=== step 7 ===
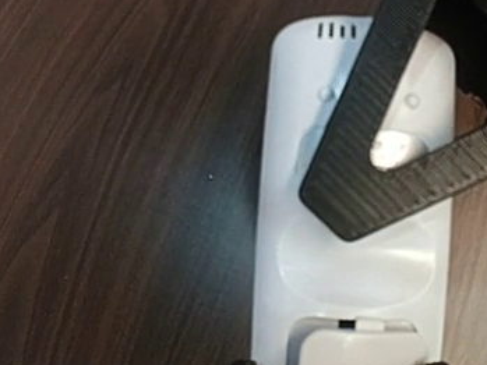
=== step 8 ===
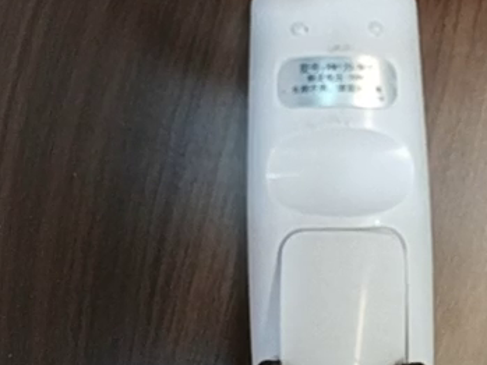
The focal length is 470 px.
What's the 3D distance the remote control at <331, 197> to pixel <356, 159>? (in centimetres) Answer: I get 1 cm.
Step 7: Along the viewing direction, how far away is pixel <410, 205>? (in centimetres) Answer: I'd estimate 9 cm.
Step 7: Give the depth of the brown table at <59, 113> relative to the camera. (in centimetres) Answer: Its depth is about 26 cm.
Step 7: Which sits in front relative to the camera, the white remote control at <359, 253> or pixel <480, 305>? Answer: The white remote control at <359, 253> is closer.
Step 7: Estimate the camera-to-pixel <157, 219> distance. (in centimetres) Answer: Roughly 24 cm.
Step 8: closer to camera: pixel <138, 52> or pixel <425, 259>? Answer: Pretty sure it's pixel <425, 259>.
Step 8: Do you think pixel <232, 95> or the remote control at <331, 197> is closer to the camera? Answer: The remote control at <331, 197> is nearer.
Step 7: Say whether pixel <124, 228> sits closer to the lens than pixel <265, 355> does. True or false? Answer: False
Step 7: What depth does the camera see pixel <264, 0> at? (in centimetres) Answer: Looks like 26 cm.
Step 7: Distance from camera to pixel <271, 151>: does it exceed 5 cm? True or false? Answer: True
